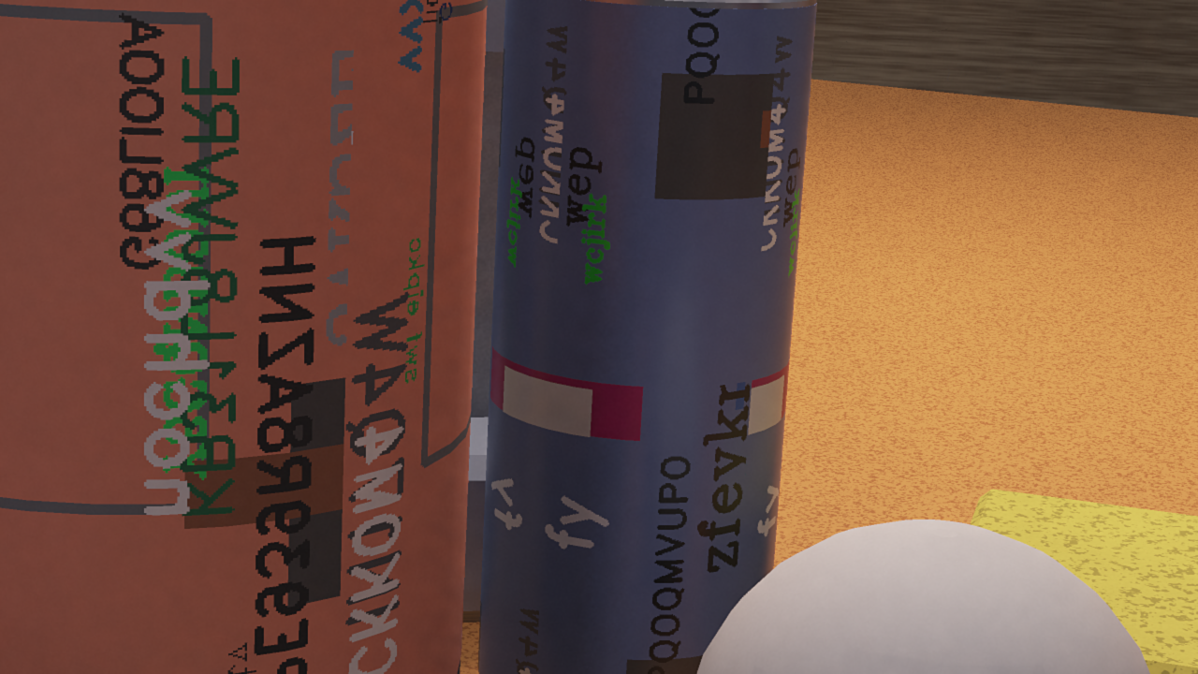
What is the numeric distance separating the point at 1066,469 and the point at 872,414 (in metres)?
0.06

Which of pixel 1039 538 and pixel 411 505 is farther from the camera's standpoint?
pixel 1039 538

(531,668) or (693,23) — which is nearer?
(693,23)

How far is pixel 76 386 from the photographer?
239 millimetres

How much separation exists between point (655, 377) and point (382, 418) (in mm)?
95

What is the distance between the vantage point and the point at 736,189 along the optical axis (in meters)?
0.34

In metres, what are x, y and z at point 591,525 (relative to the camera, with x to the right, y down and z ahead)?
(-0.001, 0.032, 0.352)

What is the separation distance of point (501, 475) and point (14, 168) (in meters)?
0.15

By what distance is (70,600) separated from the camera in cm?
24.5

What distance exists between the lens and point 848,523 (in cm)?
49.0

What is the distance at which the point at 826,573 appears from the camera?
0.27 metres

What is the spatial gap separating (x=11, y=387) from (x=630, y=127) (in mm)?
127

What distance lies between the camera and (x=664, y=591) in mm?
355

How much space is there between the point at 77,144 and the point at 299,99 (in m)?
0.03

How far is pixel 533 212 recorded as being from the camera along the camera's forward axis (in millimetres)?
347

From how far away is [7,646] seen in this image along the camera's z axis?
24.7 cm

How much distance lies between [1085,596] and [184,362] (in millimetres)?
122

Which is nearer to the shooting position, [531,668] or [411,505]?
[411,505]

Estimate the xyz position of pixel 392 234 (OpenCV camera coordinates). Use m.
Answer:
(-0.025, -0.012, 0.252)

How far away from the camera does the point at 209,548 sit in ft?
0.81

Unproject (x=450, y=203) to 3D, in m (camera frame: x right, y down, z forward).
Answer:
(-0.019, -0.017, 0.263)

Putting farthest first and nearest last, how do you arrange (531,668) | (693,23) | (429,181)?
1. (531,668)
2. (693,23)
3. (429,181)

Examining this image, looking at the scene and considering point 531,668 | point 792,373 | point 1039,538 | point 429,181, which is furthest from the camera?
point 792,373
